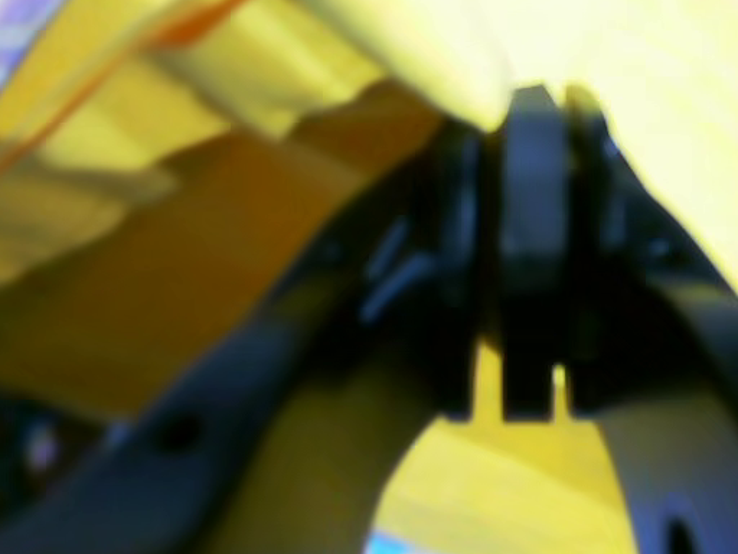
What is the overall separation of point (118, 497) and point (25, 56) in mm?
140

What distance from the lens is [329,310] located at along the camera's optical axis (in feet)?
0.27

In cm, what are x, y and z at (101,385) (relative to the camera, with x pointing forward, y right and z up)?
(17.6, -5.2, -2.1)

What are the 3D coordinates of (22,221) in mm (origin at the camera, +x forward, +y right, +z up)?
(167, -65, 12)

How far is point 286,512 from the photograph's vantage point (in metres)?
0.07

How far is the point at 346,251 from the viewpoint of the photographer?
9.1 centimetres

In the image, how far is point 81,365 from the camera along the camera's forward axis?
6.87 inches

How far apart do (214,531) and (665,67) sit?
0.27m

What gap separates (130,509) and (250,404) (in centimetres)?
1.3

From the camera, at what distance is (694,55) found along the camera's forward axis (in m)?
0.29

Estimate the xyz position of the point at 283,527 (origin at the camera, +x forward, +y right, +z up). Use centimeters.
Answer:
(7.4, -0.7, -2.2)

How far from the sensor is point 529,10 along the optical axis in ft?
0.82

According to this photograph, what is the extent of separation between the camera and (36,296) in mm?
171

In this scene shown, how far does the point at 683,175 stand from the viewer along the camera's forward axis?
29.0 centimetres

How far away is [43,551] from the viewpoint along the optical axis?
6.2 cm
